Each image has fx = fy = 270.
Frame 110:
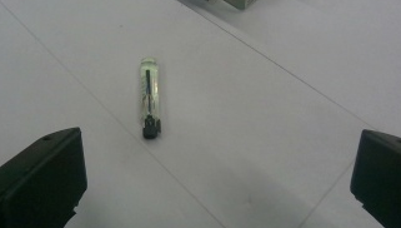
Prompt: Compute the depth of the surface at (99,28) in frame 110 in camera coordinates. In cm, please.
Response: 19.6 cm

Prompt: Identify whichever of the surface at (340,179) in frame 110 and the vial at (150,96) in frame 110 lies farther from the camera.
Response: the vial at (150,96) in frame 110

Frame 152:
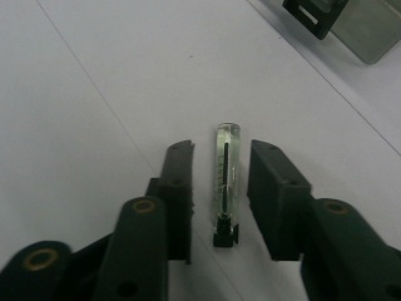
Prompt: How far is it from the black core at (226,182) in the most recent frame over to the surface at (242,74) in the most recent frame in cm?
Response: 5.6 cm

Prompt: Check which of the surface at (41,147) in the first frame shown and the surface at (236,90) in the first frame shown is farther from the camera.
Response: the surface at (236,90) in the first frame shown

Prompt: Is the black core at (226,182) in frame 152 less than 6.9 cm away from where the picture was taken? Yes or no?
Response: no

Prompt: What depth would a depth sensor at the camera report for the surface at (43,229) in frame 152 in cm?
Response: 12.2 cm

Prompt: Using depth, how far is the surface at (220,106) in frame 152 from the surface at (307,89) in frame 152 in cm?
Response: 4.2 cm

